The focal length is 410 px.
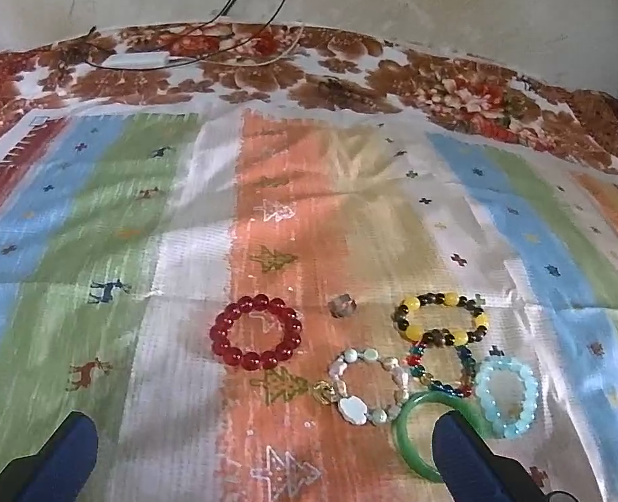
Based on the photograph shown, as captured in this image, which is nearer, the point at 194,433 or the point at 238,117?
the point at 194,433

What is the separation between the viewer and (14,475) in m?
0.061

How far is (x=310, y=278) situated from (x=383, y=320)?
0.076 m

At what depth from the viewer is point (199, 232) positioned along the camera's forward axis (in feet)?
1.290

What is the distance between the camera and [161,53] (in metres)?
0.799

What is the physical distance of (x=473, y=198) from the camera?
1.740 feet

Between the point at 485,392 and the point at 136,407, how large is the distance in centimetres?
26.2

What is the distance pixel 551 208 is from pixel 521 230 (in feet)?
0.468

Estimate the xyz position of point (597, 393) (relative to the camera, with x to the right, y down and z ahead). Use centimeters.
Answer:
(28.3, 12.3, 30.9)

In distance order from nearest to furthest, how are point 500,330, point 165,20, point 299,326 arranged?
point 299,326
point 500,330
point 165,20

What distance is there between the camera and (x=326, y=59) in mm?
845

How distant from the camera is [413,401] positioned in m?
0.278

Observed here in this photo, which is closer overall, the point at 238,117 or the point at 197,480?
the point at 197,480

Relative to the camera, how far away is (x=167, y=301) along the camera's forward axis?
1.052 ft

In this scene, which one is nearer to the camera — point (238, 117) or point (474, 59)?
point (238, 117)

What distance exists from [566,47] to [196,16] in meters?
1.033

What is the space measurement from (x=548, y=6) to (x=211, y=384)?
1.256m

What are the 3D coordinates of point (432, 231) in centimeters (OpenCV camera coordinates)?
(13.9, -2.4, 45.0)

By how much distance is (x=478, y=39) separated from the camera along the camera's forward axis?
950 millimetres

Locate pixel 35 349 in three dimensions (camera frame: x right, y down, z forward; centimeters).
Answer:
(-20.9, 7.1, 25.9)

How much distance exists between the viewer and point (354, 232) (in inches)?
17.04

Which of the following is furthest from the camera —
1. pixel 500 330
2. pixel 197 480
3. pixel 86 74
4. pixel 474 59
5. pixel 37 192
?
pixel 474 59

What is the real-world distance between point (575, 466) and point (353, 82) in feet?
2.505
